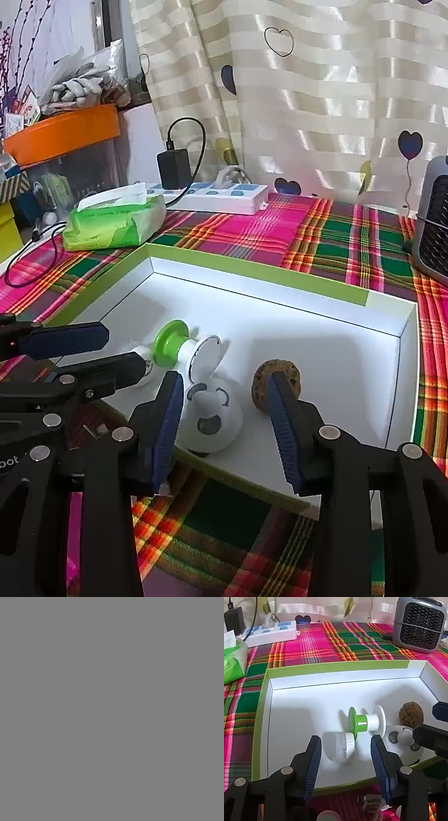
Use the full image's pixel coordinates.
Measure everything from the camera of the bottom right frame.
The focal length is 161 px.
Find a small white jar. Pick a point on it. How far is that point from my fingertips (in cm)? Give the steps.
Where the fingertips would meet: pixel (345, 740), depth ~ 13.1 cm
Small white jar: pixel (339, 747), depth ~ 12.7 cm
Ahead = object depth - fingertip depth = 12.7 - 13.1 = -0.4 cm
Right of the fingertips ~ -0.5 cm
Down from the fingertips ~ 0.5 cm
Distance = sqrt(ahead**2 + right**2 + down**2) = sqrt((-0.4)**2 + (-0.5)**2 + 0.5**2) = 0.8 cm
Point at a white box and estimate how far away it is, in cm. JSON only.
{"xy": [345, 677], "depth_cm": 21.9}
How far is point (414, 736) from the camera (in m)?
0.12
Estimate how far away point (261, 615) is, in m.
0.35
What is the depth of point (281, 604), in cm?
34.8
